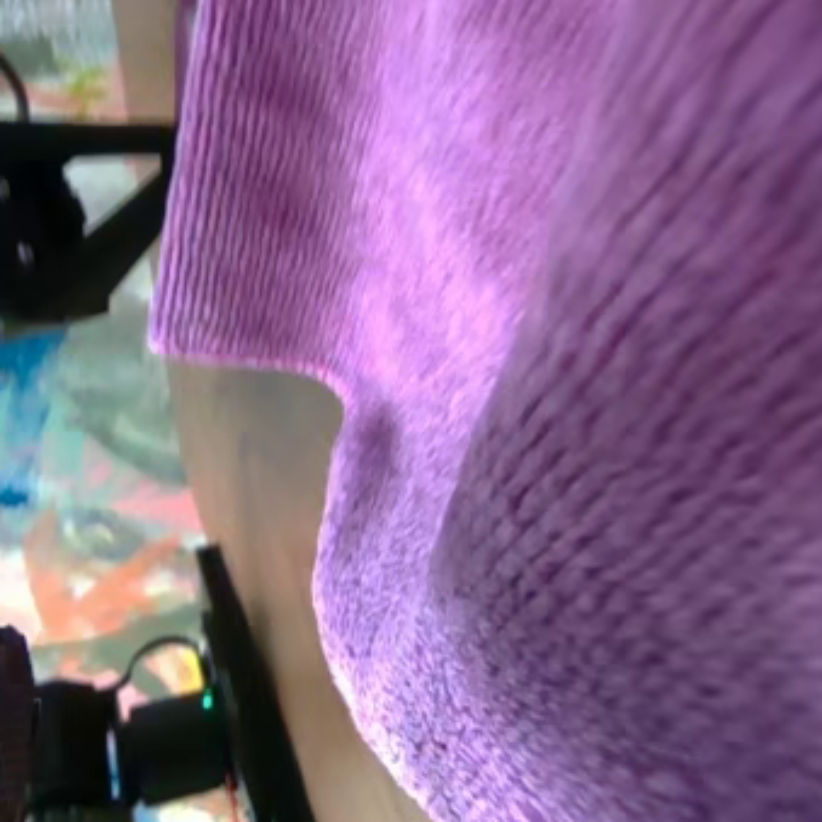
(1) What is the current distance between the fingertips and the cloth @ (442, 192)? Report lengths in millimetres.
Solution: That's about 73 mm.
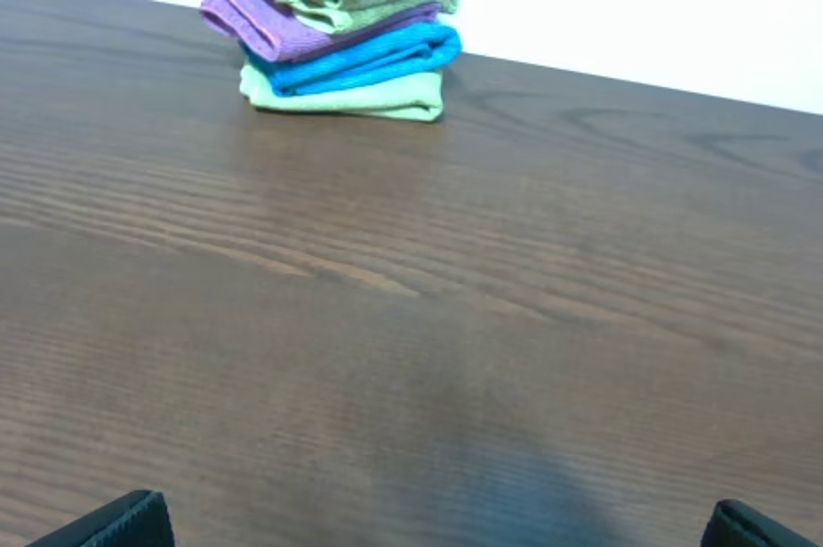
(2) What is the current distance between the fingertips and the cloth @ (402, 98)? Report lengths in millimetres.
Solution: That's about 405 mm.
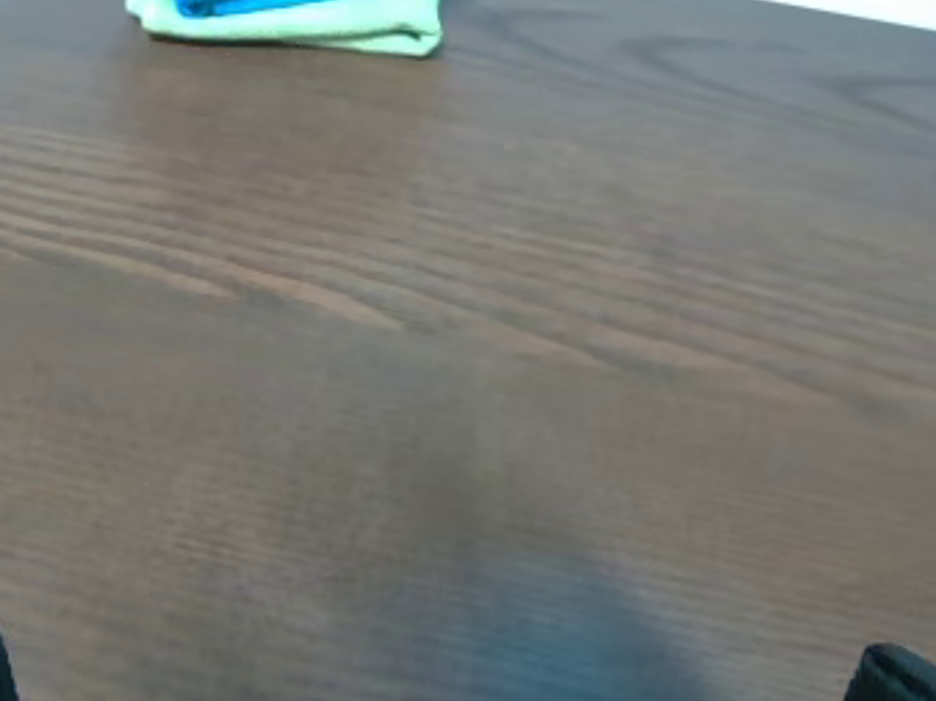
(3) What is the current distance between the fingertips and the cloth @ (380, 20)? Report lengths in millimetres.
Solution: That's about 405 mm.
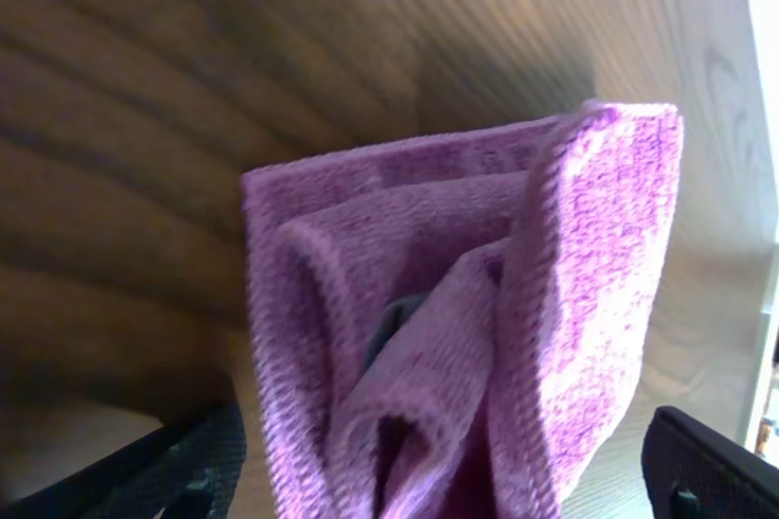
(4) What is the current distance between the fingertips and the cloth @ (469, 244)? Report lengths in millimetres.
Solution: That's about 40 mm.
